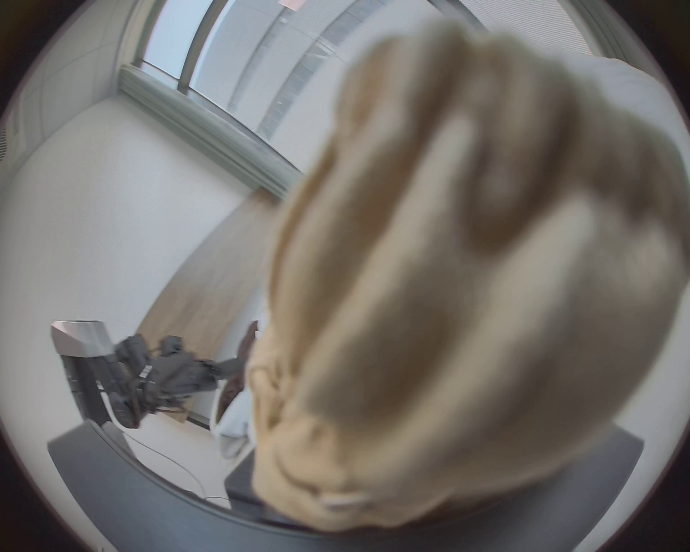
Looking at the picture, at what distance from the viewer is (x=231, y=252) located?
0.980 metres

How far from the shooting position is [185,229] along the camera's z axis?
0.883m

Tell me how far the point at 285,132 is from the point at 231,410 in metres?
1.508

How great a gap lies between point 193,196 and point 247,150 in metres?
0.472

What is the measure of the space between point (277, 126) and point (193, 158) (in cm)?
68.7

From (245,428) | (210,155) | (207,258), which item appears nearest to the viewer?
(245,428)

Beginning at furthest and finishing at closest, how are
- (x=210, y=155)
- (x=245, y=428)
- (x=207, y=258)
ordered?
(x=210, y=155), (x=207, y=258), (x=245, y=428)

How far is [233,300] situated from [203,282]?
18.6 centimetres

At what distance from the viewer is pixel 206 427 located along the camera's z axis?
58.7 cm

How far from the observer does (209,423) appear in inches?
23.98

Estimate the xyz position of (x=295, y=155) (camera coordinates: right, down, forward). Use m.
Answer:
(-0.355, -0.884, 1.186)

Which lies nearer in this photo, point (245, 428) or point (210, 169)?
point (245, 428)

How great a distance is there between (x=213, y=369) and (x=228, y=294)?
2.615ft

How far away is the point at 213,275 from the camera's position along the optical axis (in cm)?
87.9

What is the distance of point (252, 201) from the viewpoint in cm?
117.7

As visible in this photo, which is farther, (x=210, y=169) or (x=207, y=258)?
(x=210, y=169)

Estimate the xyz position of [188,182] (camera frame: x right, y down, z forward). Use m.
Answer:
(-1.064, -0.644, 0.956)

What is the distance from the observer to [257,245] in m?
1.095

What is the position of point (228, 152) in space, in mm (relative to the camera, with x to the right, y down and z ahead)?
(-814, -875, 1027)

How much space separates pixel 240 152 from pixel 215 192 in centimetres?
32.6

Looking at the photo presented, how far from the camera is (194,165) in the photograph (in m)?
1.005

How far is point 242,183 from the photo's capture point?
4.077 ft
